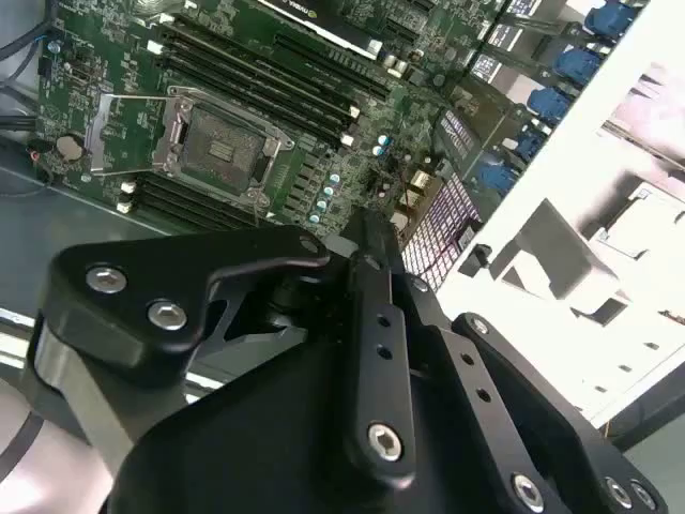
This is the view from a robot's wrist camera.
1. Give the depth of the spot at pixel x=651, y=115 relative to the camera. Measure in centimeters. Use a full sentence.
The camera sees the spot at pixel x=651, y=115 at a depth of 33 centimeters.
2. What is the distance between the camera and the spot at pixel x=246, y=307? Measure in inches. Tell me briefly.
The spot at pixel x=246, y=307 sits 4 inches from the camera.
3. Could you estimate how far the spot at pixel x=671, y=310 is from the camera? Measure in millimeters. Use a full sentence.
The distance between the lens and the spot at pixel x=671, y=310 is 436 millimeters.
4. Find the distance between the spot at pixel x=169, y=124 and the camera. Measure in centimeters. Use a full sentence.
The distance between the lens and the spot at pixel x=169, y=124 is 32 centimeters.
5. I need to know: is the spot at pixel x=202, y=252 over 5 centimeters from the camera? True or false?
True
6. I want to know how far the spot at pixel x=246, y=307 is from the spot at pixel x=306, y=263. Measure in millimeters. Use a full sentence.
The segment joining the spot at pixel x=246, y=307 and the spot at pixel x=306, y=263 has a length of 19 millimeters.
